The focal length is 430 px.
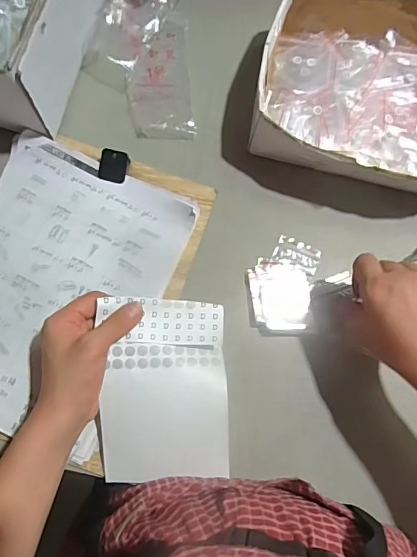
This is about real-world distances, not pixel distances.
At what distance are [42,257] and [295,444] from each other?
0.33 m

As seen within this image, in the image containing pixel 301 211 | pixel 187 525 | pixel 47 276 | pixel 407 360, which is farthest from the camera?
pixel 301 211

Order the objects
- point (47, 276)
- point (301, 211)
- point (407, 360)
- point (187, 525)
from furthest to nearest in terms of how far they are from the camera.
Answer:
1. point (301, 211)
2. point (47, 276)
3. point (407, 360)
4. point (187, 525)

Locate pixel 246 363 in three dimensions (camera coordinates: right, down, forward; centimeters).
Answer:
(4.0, 9.2, 44.5)

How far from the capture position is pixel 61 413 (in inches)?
13.57

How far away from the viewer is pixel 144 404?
0.40 metres

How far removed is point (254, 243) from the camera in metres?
0.47

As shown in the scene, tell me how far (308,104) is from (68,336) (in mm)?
361

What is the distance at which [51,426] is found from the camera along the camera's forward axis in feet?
1.12

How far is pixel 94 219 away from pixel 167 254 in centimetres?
8.6

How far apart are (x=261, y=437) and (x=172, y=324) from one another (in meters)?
0.15

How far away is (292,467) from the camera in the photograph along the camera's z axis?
0.42 metres

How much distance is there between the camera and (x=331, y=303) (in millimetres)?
464

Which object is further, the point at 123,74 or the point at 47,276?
the point at 123,74

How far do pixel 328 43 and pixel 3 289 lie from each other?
452mm

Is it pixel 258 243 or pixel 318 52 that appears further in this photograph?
pixel 318 52

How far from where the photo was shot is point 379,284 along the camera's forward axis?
1.221 feet

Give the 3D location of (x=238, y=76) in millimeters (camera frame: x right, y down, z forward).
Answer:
(33, -224, 527)

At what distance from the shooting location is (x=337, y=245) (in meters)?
0.48

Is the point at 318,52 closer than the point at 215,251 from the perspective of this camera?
No

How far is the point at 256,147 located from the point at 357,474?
0.36m

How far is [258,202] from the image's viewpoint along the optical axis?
1.599 ft

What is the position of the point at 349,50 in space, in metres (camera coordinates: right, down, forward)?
(0.157, -0.249, 0.527)
